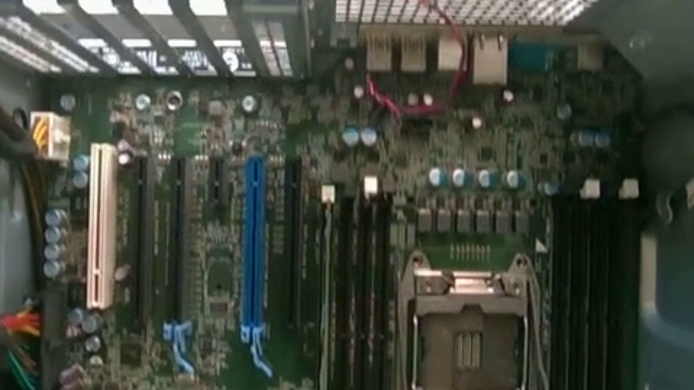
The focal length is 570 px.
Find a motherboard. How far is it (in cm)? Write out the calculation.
Location: (273, 248)
Edge pixels: (68, 295), (614, 252)
Span in the image = √((614 − 68)² + (295 − 252)²) = 548 px
Actual span ≈ 29.8 cm
Depth = focal length × actual span / span in the image = 570 × 29.8 / 548 = 31.0 cm
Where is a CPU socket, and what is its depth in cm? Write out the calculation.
Location: (465, 338)
Edge pixels: (397, 349), (531, 349)
Span in the image = 531 − 397 = 134 px
Actual span ≈ 7.1 cm
Depth = focal length × actual span / span in the image = 570 × 7.1 / 134 = 30.2 cm
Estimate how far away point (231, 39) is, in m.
0.247
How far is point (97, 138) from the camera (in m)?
0.315
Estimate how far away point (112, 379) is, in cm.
31.3
